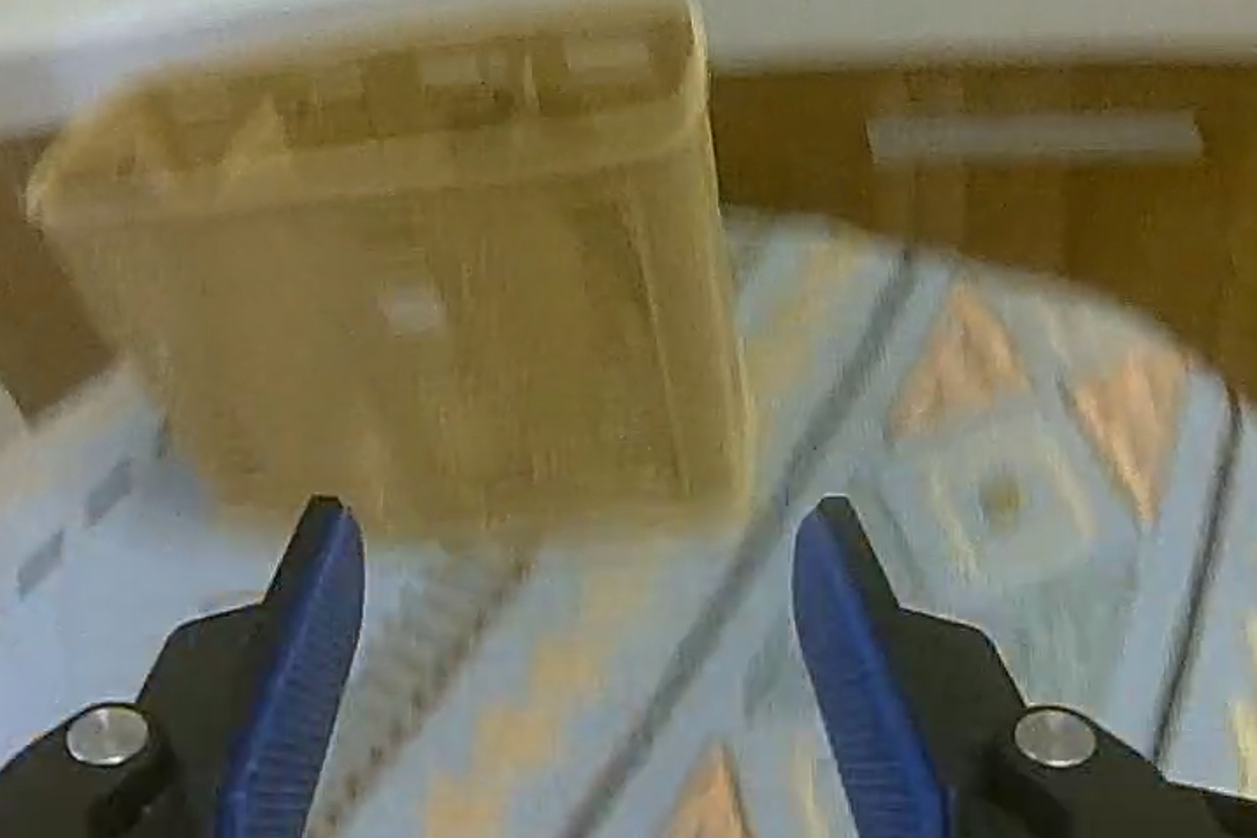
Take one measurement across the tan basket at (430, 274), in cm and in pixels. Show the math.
True size ≈ 15.4 cm
Edge pixels: (355, 44), (415, 534)
Size in pixels = sqrt((415 - 355)^2 + (534 - 44)^2) = 494 px
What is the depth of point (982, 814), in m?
0.07
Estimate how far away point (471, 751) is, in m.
0.28
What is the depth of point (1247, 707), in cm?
23.6
